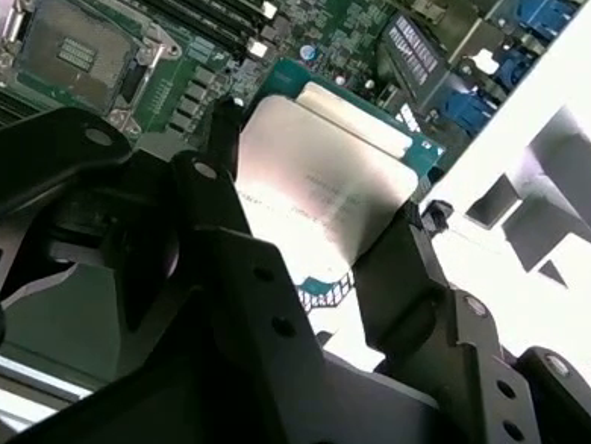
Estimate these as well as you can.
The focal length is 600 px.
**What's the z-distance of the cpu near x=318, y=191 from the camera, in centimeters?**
That's 15.0 centimeters.

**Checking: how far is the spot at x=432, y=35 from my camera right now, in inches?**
Somewhere near 10.3 inches.

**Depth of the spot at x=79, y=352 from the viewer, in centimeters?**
I'd estimate 26.8 centimeters.

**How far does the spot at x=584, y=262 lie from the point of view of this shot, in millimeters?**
It's roughly 439 millimeters from the lens.

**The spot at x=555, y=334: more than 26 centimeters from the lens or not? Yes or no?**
yes

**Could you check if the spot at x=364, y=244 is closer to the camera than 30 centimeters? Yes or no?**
yes

